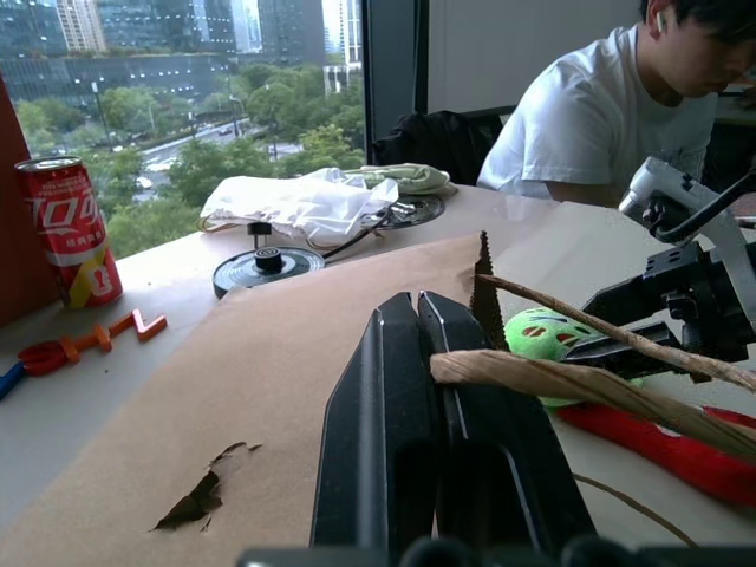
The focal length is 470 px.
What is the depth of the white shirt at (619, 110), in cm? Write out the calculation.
Physical size: about 38.5 cm
Opposite edges: (513, 114), (715, 108)
Size in the image = sqrt((715 - 513)^2 + (114 - 108)^2) = 202 px
Depth = focal length * physical size / size in the image = 470 * 38.5 / 202 = 89.6 cm
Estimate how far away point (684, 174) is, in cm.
23.4
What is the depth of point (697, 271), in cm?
23.7
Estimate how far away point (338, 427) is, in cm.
6.2
